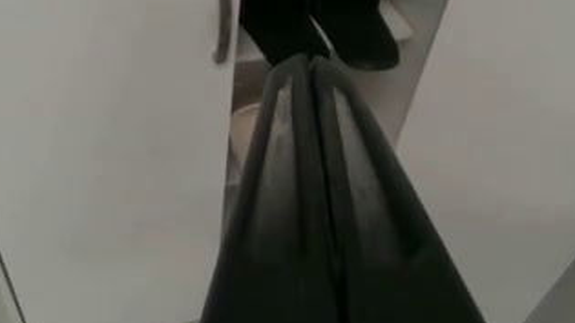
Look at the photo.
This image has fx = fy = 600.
Weighing the spot at (22, 159) against the spot at (55, 302) for camera distance, the nearer is the spot at (22, 159).
Weighing the spot at (190, 90) against the spot at (491, 170) for camera distance, the nearer is the spot at (190, 90).
The distance from the spot at (137, 123) to the spot at (55, 302) is 0.289 metres.
Along the camera's viewing axis, the spot at (143, 84) is 0.504 metres out.
Relative to the camera, the spot at (137, 123) sits at a depth of 0.536 metres.
